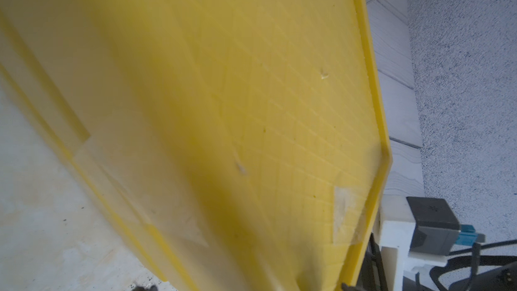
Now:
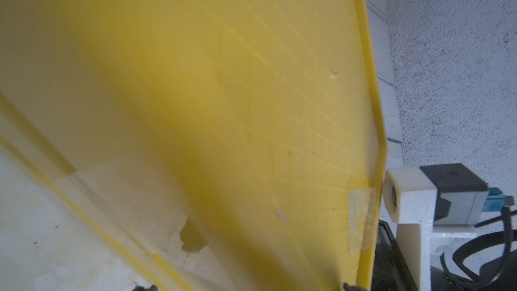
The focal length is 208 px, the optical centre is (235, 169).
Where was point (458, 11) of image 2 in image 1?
[485, 12]
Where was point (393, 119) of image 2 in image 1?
[412, 124]
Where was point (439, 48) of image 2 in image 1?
[464, 50]
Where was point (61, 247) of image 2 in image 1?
[86, 226]
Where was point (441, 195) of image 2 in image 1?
moved
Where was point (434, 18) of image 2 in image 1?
[458, 19]
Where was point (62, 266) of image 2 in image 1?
[86, 243]
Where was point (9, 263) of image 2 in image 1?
[43, 235]
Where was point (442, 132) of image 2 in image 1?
[466, 138]
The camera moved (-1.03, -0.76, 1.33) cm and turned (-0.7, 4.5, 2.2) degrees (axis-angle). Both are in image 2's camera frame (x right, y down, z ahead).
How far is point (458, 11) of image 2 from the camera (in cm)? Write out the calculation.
In image 1: (485, 12)
Lens distortion: small, but non-square pixels can throw off triangulation
Depth by eye ≈ 38.7 cm
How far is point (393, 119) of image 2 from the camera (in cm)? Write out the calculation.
In image 1: (412, 124)
Lens distortion: small
With the camera's turn undone = (412, 124) rotated by (0.7, -4.5, -2.2) degrees = (384, 118)
Parallax in x = 384 - 393 = -9 px, too small to triangulate
Depth by eye ≈ 49.4 cm
